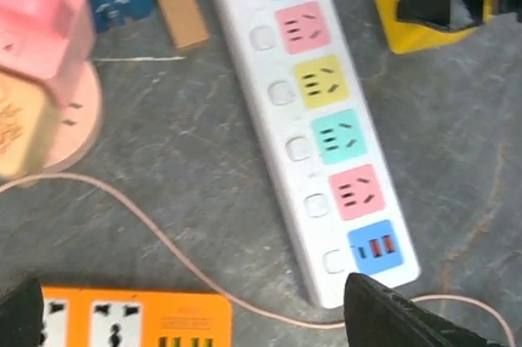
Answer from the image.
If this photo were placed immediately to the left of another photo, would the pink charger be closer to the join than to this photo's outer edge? No
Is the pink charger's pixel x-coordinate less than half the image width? Yes
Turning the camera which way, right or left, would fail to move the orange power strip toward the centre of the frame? Right
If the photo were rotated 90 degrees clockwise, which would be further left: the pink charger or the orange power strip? The orange power strip
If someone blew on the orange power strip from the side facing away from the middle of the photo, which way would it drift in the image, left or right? Right
